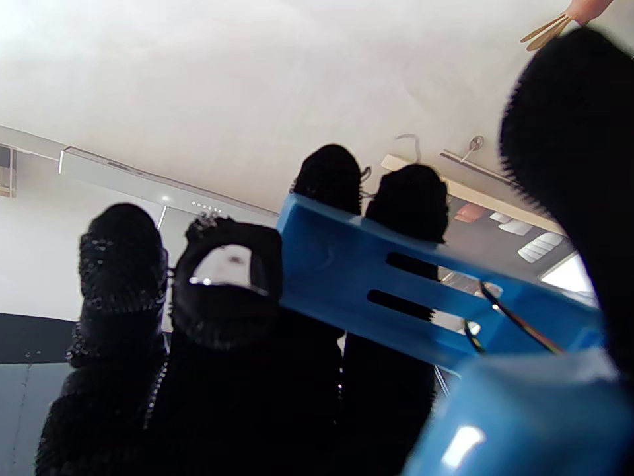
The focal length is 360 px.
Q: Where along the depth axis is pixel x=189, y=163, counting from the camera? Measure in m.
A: That's 0.659 m.
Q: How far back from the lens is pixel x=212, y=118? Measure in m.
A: Looks like 0.612 m.
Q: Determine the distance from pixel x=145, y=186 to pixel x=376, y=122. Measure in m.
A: My estimate is 0.450 m.
